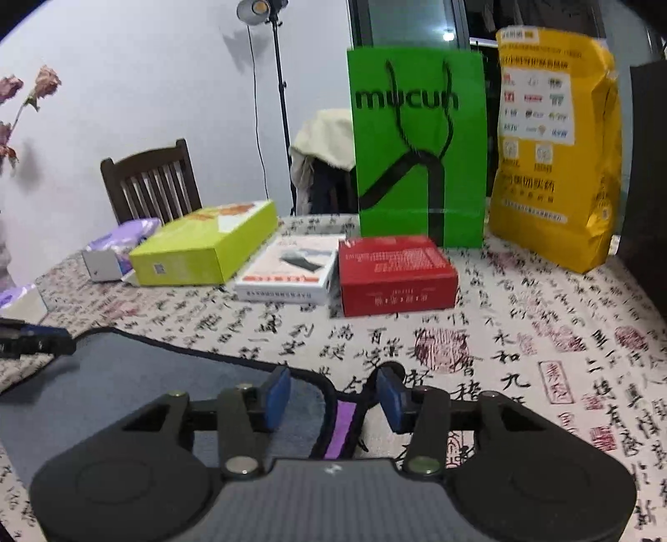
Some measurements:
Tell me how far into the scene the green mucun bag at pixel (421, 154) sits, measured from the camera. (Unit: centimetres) The camera is 33.9 cm from the green mucun bag at pixel (421, 154).
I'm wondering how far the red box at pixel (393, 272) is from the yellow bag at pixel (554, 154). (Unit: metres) Roughly 0.260 m.
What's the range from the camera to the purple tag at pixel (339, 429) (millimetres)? It's 169 mm away.
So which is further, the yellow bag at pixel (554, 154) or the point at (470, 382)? The yellow bag at pixel (554, 154) lies farther out.
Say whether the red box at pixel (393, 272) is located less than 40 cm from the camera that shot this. yes
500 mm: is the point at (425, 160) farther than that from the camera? no
